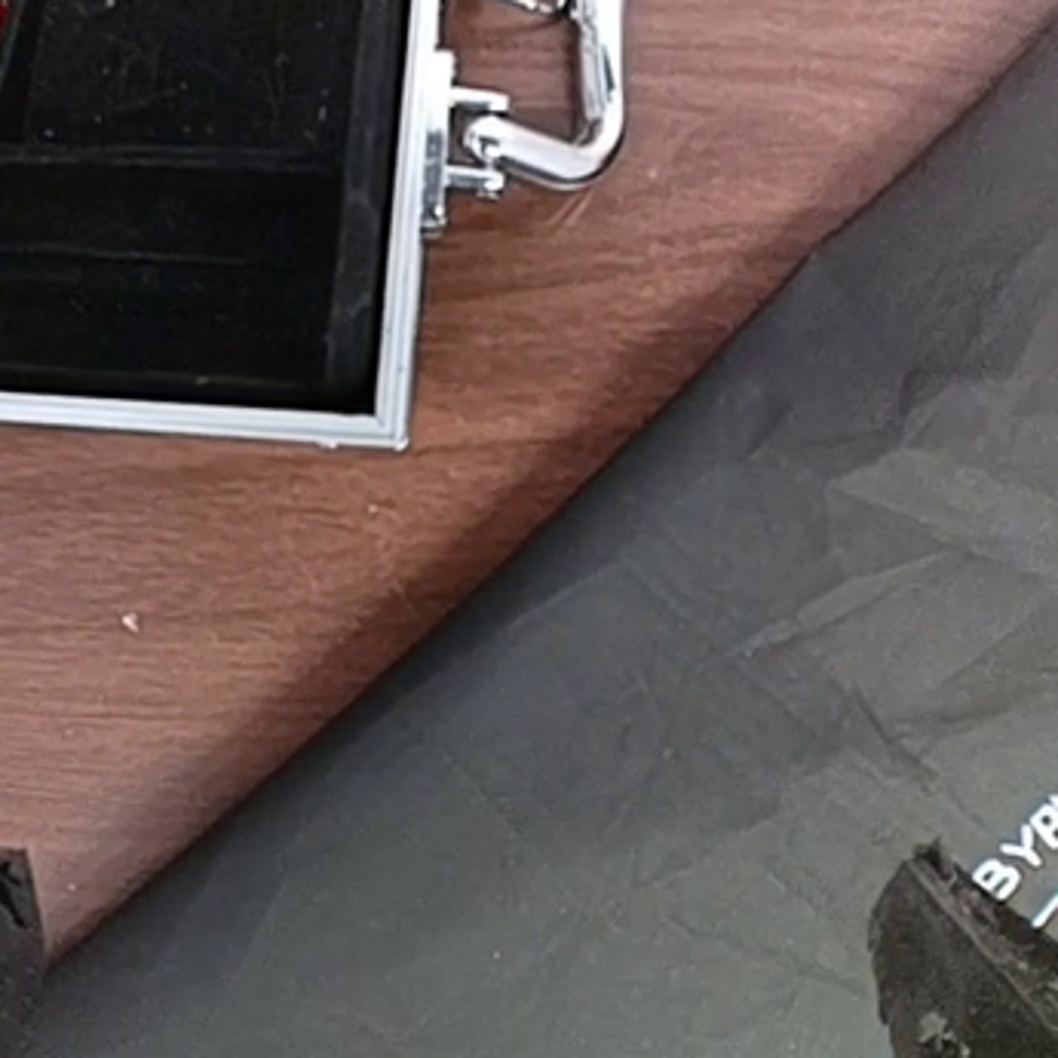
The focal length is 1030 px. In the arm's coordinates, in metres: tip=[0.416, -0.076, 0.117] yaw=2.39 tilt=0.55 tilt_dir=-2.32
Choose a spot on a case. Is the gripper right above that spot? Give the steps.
Case: pixel (228, 139)
Where the gripper would land: (460, 743)
Gap right in the picture ≈ -0.046 m
Gap up in the picture ≈ 0.117 m
Picture right, in the arm's axes = (cos(yaw), sin(yaw)) = (cos(2.39), sin(2.39)) = (-0.731, 0.683)
Picture up, in the arm's axes = (-sin(yaw), cos(yaw)) = (-0.683, -0.731)
Move = gap right × picture right + gap up × picture up = -0.046 × (-0.731, 0.683) + 0.117 × (-0.683, -0.731) = (-0.046, -0.117) m
Target = tip + move = (0.416, -0.076) + (-0.046, -0.117) = (0.370, -0.193) m
Distance to move = √((-0.046)² + (-0.117)²) = 0.126 m
Lined up (within 0.02 m)? 0.126 ≥ 0.02, so no
